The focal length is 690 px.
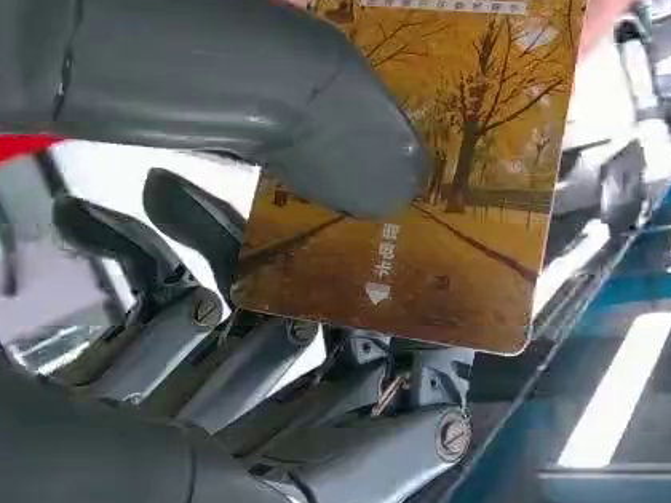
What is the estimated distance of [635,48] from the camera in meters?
1.86

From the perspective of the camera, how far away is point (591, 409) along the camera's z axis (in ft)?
9.90

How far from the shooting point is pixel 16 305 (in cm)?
149.7

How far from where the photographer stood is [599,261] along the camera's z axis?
4714 millimetres

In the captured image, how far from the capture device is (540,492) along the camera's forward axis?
9.038 feet

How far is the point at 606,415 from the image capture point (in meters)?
2.95

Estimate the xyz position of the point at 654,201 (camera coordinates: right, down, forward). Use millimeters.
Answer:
(2678, -419, 5565)

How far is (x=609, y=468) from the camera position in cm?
257.3

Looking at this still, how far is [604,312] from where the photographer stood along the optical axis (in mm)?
4016
